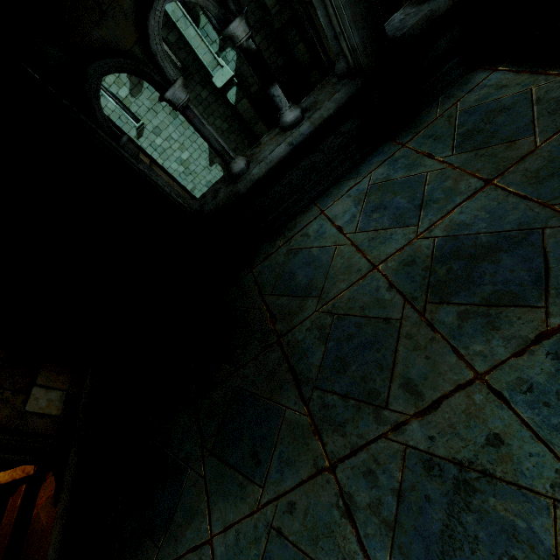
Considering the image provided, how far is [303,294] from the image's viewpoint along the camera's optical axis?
136 inches

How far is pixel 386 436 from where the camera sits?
2201mm

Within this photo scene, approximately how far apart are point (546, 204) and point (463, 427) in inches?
78.8

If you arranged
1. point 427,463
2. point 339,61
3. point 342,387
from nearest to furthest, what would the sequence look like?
point 427,463, point 342,387, point 339,61

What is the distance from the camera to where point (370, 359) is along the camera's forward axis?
2578mm

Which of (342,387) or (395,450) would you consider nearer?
(395,450)

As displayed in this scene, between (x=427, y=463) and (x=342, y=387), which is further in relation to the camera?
(x=342, y=387)

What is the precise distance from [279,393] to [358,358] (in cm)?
92

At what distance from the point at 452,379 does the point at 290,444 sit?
1511 mm

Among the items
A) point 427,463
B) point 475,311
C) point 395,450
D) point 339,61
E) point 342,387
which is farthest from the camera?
point 339,61

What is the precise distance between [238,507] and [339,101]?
15.1 ft

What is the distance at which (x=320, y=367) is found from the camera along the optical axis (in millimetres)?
2822

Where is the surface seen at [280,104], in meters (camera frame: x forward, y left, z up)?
(3.56, -0.01, 2.23)

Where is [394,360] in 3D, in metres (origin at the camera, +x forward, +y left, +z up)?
(2.45, -1.00, -0.71)

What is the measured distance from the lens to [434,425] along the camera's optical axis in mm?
2062

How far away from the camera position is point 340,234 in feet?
11.8

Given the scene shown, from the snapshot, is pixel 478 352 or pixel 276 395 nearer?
pixel 478 352

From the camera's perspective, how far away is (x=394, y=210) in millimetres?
3307

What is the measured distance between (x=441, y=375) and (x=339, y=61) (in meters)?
3.78

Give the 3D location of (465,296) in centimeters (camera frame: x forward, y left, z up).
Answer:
(239, -158, -14)

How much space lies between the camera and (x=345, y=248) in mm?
3438

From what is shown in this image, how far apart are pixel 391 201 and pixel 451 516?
116 inches

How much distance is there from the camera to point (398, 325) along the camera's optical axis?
259 centimetres
